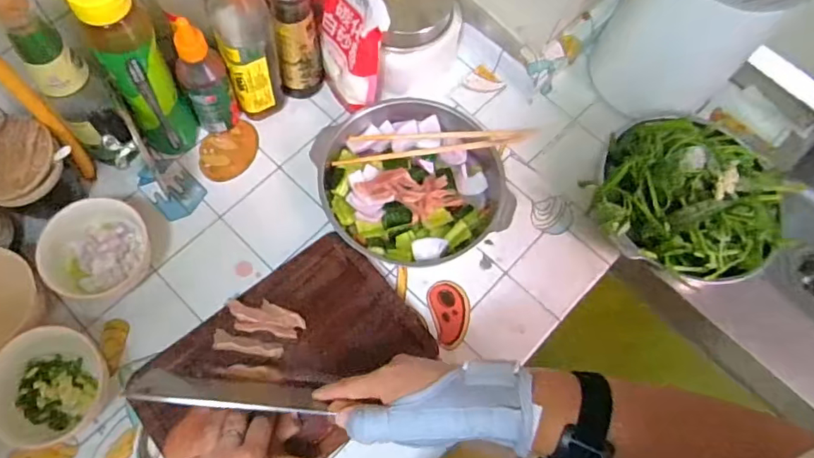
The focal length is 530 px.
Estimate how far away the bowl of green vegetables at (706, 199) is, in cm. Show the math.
Edges: (606, 152), (781, 245)
Real size ≈ 23.9 cm
Apparent size = √((781 - 606)² + (245 - 152)²) = 198 px
Distance = focal length × real size / apparent size = 530 × 23.9 / 198 = 64.0 cm
